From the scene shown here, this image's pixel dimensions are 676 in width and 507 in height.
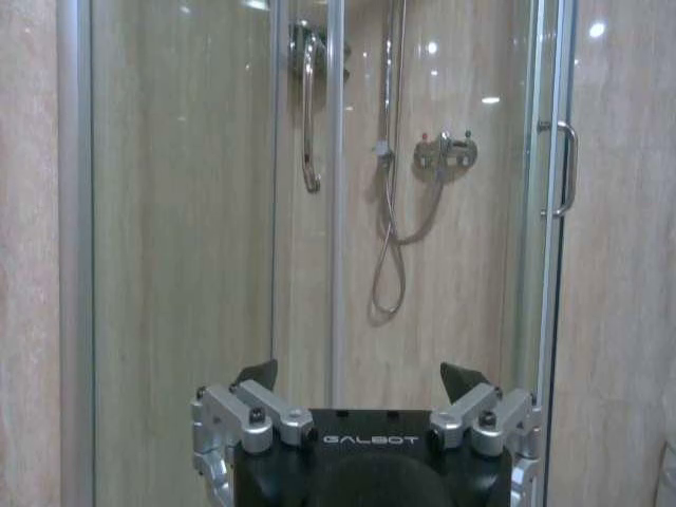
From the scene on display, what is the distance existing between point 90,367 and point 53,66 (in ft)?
1.310

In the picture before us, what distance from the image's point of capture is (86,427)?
62.9cm

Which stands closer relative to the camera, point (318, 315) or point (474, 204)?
point (318, 315)

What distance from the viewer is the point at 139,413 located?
0.683m

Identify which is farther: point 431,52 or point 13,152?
point 431,52

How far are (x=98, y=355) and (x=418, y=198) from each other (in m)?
0.995

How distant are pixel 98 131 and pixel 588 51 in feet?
4.470

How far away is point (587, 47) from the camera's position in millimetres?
1104

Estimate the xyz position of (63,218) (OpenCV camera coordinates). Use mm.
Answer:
(-494, -49, 602)

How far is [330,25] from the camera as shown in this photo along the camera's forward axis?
50.8cm

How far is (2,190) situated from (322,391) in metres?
0.543

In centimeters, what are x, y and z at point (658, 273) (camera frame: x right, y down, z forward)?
(96.5, 4.1, 105.7)

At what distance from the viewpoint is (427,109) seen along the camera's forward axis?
123.8cm

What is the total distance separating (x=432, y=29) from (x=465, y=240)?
578 millimetres

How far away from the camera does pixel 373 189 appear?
1291mm

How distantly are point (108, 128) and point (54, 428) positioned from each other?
1.341ft

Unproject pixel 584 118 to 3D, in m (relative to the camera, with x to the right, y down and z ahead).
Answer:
(0.774, -0.330, 1.106)

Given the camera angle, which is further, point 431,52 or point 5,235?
point 431,52

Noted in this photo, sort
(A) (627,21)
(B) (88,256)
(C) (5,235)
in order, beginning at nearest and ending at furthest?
(C) (5,235)
(B) (88,256)
(A) (627,21)

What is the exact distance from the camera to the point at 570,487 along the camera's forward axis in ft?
3.688

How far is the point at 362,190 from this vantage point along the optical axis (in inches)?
51.24

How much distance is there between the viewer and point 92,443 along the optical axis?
0.630 meters

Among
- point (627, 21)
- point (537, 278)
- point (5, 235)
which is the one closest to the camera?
point (5, 235)
